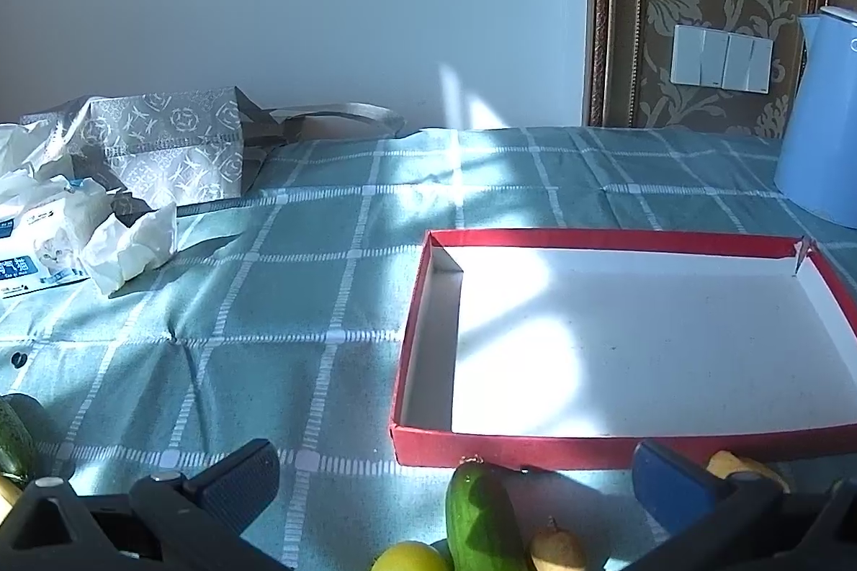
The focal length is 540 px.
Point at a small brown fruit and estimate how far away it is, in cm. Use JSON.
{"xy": [558, 555], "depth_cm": 21.0}
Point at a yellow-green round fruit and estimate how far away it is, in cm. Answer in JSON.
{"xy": [410, 567], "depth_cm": 20.1}
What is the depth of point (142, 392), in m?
0.31
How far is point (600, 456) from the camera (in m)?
0.26
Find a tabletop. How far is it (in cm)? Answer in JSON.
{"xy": [301, 317], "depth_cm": 37.1}
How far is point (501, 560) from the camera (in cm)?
20.3
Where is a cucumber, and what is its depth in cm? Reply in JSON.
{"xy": [482, 530], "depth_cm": 21.6}
